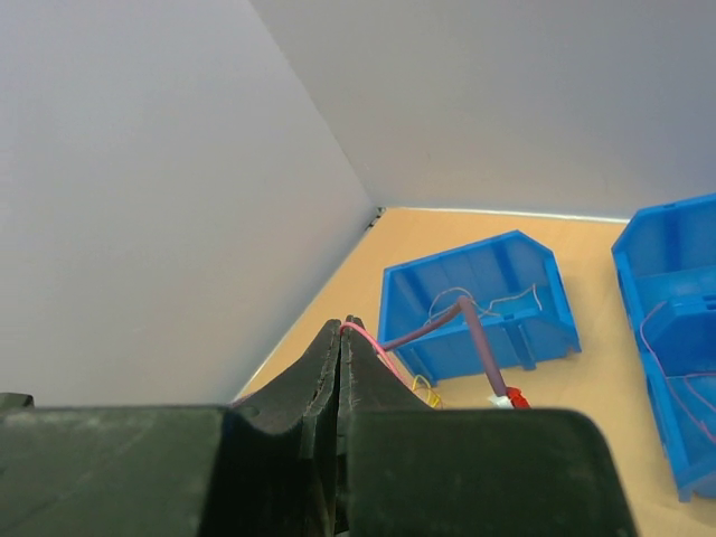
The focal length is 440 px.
How far is point (530, 387) from where the picture was taken?
A: 95.6 cm
B: 32.6 cm
C: 55.8 cm

C

Which is closer to the camera if you compare point (518, 266) and point (293, 511)?
A: point (518, 266)
B: point (293, 511)

B

how far is point (265, 182) from point (614, 427) in real life
A: 67.7 cm
B: 35.1 cm
C: 18.2 cm

A

Who's farther from the camera here, point (265, 182) or point (614, 427)?
A: point (265, 182)
B: point (614, 427)

A

What distance is point (309, 149) from the camera at?
A: 148.4 cm
B: 245.4 cm
C: 89.8 cm
D: 405.7 cm

C

Need depth of point (425, 383) from the camera.
A: 62.4 cm
B: 36.5 cm

A

How much is the distance from point (309, 149) to point (293, 511)?
A: 43.8 cm
B: 89.1 cm
C: 181.4 cm
D: 21.5 cm

B

Could you work out the distance between point (425, 383) and point (530, 387)?
A: 14.1 cm
B: 30.3 cm
C: 6.5 cm
D: 65.1 cm

A

